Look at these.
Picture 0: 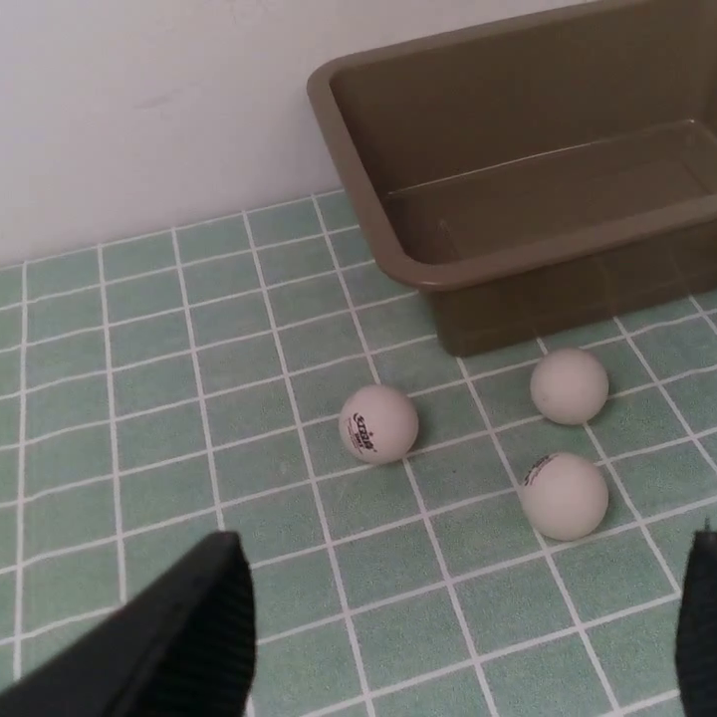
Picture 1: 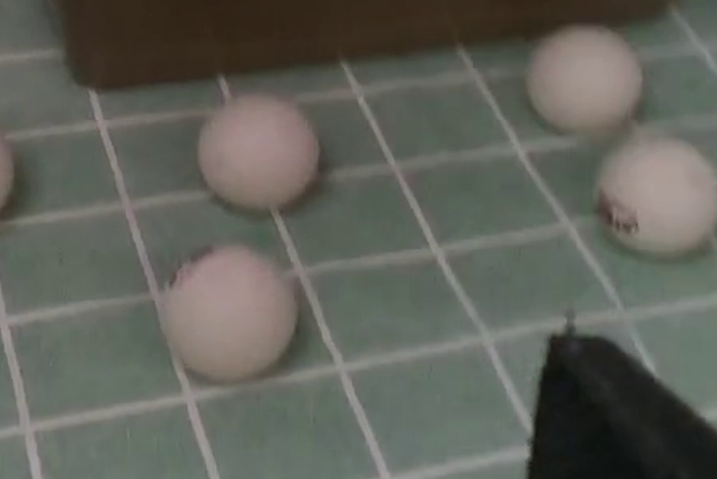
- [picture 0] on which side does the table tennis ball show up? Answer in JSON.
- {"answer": "right"}
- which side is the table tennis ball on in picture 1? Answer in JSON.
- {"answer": "left"}
